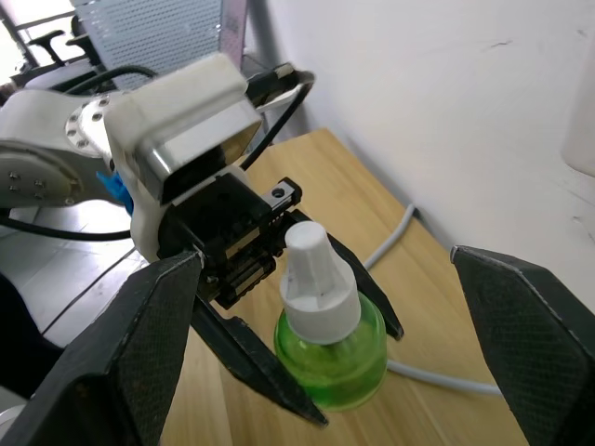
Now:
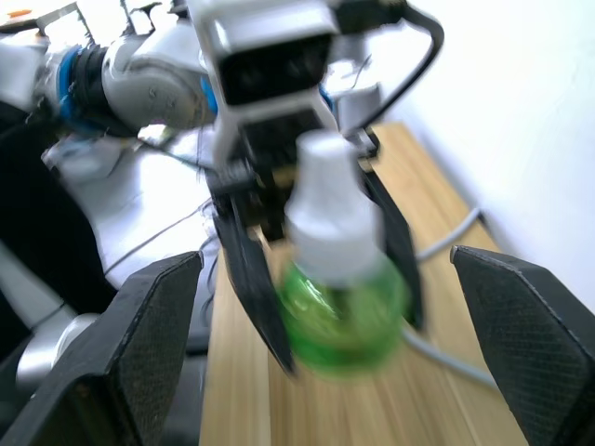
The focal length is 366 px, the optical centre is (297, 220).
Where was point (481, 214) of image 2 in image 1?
[416, 210]
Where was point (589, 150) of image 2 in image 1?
[502, 141]
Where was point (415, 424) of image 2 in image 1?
[388, 445]
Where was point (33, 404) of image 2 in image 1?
on the gripper
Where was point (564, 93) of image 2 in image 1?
[470, 89]
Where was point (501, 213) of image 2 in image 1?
[434, 207]
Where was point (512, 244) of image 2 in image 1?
[451, 238]
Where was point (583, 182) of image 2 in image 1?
[502, 172]
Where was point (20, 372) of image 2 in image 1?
out of view
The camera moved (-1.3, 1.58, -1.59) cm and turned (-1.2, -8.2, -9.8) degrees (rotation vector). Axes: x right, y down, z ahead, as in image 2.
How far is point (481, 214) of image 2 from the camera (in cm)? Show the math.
Same point in image 1: (416, 210)
Lens distortion: small
Without the rotation = (416, 210) rotated by (1.2, 8.2, 9.8) degrees = (478, 228)
Shift in y = 228 - 214 = 14 px
Pixels from centre = 228 - 220 = 8 px
Depth = (focal length · move down - pixels from centre · move ahead) / shift = (366 · 1.58 - 8 · (-1.59)) / 14 = (578.28 - (-12.72)) / 14 = 591 / 14 = 42.2 cm
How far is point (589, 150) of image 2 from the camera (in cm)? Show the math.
Same point in image 1: (502, 141)
Lens distortion: too large to triangulate
Depth ≈ 25.0 cm
